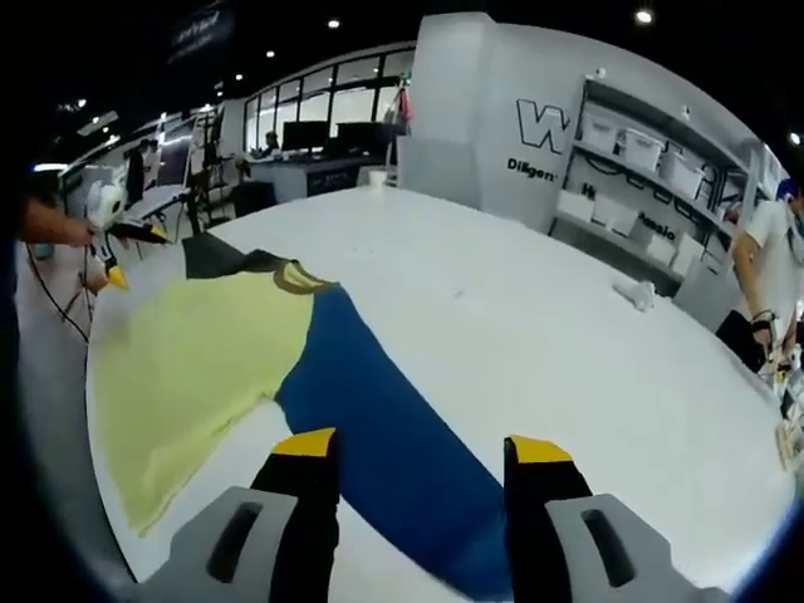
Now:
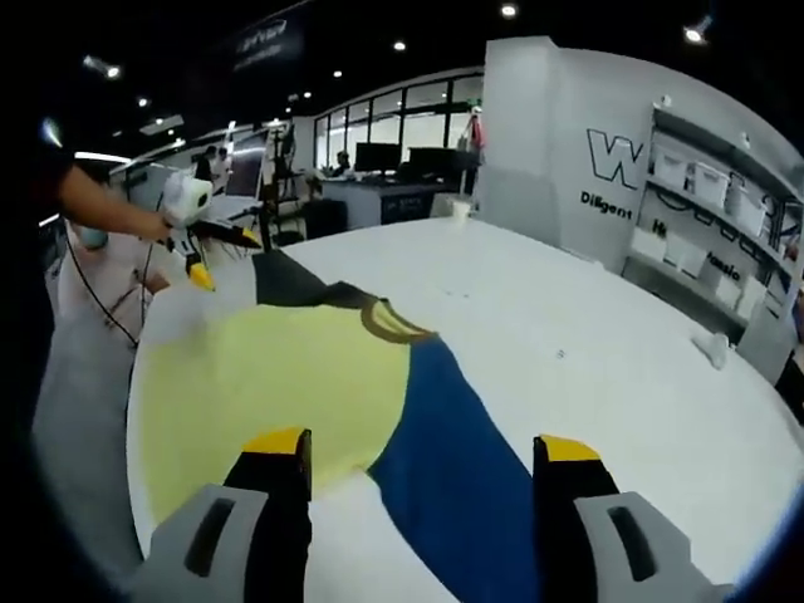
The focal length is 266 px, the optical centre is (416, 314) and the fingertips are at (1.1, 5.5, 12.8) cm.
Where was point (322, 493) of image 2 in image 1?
[236, 421]
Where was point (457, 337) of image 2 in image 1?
[361, 287]
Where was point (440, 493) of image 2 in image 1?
[335, 411]
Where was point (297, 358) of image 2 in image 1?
[218, 318]
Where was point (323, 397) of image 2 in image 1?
[238, 345]
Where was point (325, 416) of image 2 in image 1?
[240, 360]
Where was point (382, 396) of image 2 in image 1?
[287, 338]
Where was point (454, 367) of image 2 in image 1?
[351, 309]
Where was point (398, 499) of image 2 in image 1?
[300, 418]
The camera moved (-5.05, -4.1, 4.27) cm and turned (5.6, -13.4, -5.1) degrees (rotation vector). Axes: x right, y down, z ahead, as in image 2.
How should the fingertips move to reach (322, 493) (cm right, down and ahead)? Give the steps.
Same point in image 1: (236, 421)
Lens distortion: too large to triangulate
Depth by eye: about 18.0 cm
Right of the camera: about -8.1 cm
Down from the camera: about 15.3 cm
From the fingertips = (right, down, depth) - fingertips = (-8.1, 15.3, 18.0) - (1.1, 5.5, 12.8) = (-9.2, 9.8, 5.2) cm
Between the fingers? no
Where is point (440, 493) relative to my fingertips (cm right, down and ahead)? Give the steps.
Same point in image 1: (335, 411)
Lens distortion: too large to triangulate
Depth by eye: about 19.0 cm
Right of the camera: about 2.0 cm
Down from the camera: about 15.2 cm
From the fingertips = (right, down, depth) - fingertips = (2.0, 15.2, 19.0) - (1.1, 5.5, 12.8) = (0.9, 9.7, 6.2) cm
Between the fingers? no
